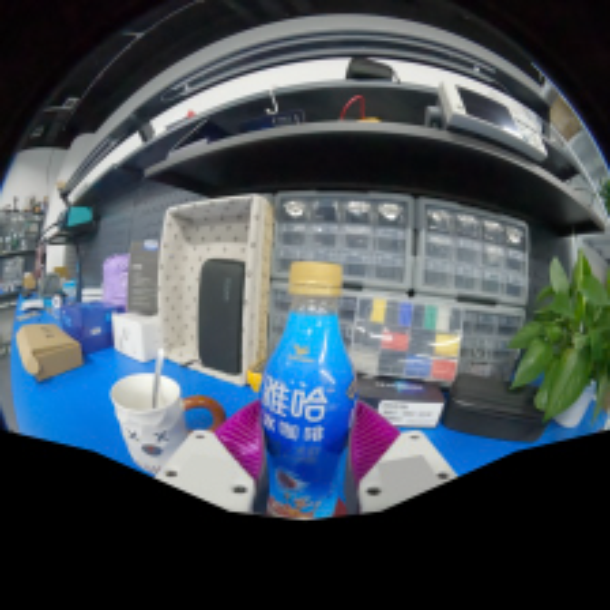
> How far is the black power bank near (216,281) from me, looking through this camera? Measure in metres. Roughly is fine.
0.42 metres
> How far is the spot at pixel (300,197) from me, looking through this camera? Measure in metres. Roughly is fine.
0.45 metres
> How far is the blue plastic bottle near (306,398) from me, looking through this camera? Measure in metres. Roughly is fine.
0.10 metres
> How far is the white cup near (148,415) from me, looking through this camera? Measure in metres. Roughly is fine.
0.15 metres
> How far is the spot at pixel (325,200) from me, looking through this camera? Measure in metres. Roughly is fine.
0.44 metres
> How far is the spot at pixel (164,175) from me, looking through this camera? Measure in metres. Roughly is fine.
0.44 metres
